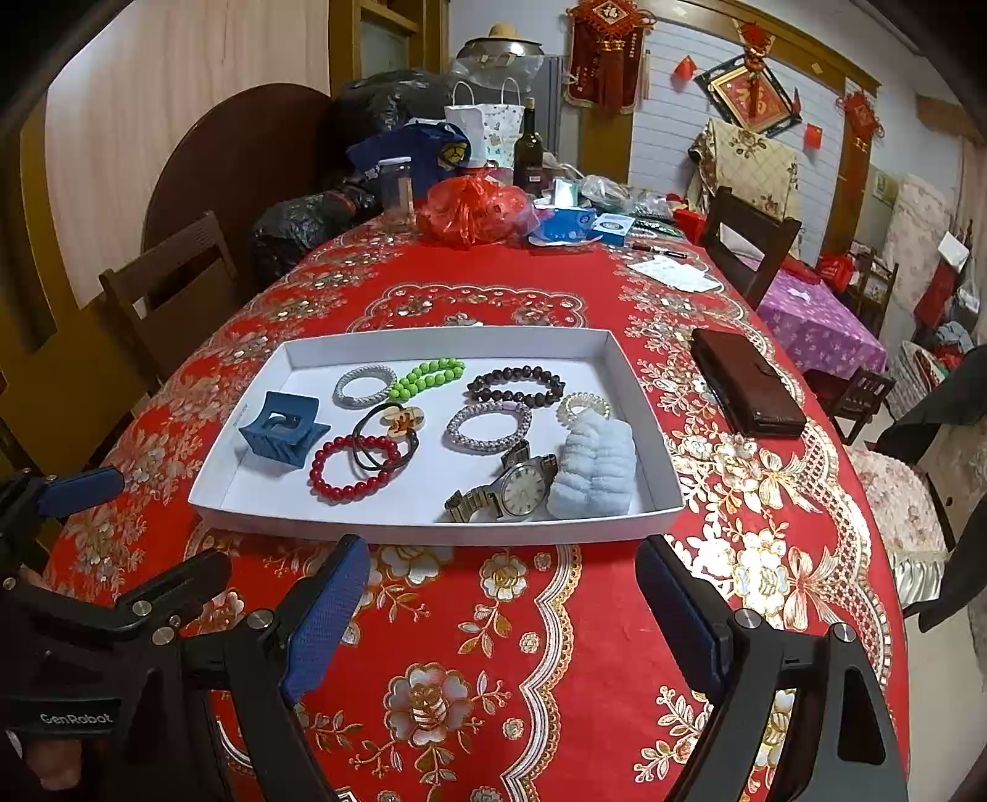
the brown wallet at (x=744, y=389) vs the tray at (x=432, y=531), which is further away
The more distant is the brown wallet.
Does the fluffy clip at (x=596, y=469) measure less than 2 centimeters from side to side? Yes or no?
no
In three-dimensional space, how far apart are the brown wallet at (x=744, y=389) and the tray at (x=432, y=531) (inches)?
I get 12.3 inches.
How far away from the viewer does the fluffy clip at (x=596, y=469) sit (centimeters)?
Somewhere near 22.1 centimeters.
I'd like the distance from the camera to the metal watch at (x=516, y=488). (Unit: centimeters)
23.1 centimeters, roughly.
